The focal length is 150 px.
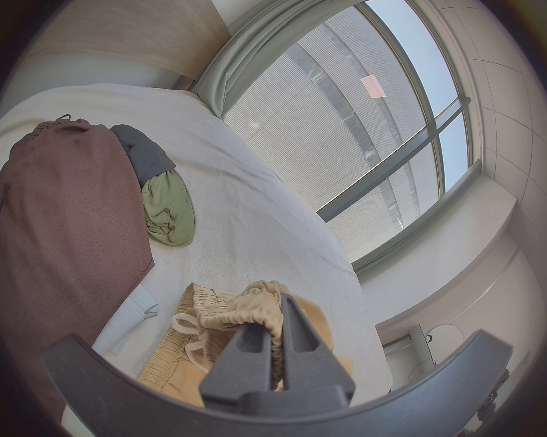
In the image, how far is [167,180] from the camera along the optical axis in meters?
0.223

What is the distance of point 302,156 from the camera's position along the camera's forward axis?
3.985 ft

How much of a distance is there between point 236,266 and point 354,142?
1.420 meters

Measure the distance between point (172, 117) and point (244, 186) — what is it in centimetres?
38.0

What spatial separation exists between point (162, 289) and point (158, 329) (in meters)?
0.053

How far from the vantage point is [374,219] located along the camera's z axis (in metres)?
1.539

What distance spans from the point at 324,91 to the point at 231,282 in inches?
53.92

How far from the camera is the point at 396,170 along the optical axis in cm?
113.4

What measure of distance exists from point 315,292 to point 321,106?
1.278 m

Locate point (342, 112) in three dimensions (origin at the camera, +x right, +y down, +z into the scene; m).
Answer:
(0.571, -0.885, 0.990)

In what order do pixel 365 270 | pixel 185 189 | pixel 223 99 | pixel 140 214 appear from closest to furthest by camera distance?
pixel 140 214
pixel 185 189
pixel 223 99
pixel 365 270

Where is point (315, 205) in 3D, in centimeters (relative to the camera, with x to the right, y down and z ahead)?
(44.4, -14.5, 152.2)

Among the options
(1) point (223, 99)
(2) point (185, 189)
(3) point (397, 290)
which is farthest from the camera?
(3) point (397, 290)

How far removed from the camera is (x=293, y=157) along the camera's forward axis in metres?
1.218

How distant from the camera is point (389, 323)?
1356 millimetres

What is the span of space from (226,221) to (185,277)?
0.172 m

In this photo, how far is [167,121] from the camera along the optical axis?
361mm

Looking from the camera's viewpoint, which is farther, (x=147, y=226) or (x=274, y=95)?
(x=274, y=95)

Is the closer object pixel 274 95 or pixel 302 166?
pixel 274 95

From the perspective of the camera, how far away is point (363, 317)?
67.4 centimetres

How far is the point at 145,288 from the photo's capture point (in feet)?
0.465

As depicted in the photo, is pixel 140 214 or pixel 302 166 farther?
pixel 302 166

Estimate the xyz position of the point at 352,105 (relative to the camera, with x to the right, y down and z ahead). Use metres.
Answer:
(0.667, -0.953, 0.949)
